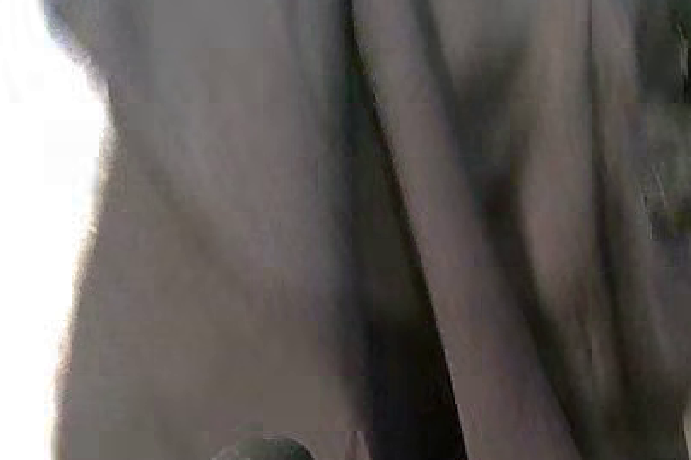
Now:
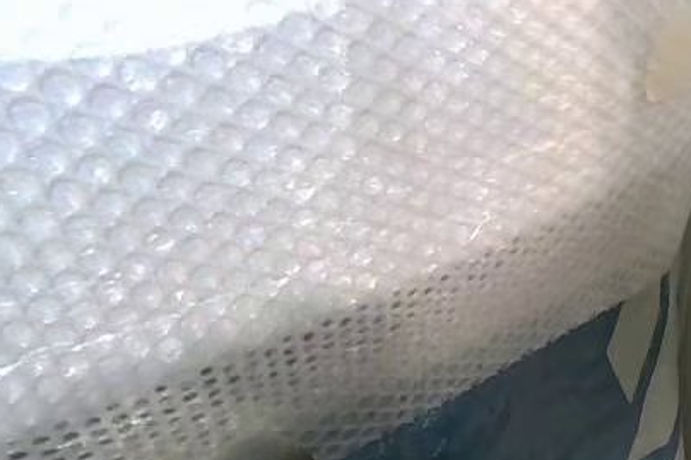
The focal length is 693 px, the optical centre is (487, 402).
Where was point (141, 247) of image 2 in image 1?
hidden
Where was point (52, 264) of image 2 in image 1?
out of view
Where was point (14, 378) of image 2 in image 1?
out of view
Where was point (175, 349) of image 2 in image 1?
out of view
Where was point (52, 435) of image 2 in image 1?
out of view
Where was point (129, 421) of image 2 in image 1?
out of view
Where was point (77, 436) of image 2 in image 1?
out of view
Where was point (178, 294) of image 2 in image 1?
out of view
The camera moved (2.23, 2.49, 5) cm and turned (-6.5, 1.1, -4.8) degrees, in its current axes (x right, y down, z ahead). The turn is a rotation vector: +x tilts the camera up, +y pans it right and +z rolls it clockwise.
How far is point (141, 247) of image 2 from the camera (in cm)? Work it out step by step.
Match in image 1: hidden, so can't triangulate
Estimated depth: about 18.8 cm
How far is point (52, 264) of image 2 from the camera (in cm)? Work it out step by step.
Match in image 1: out of view, so can't triangulate
Estimated depth: about 17.7 cm
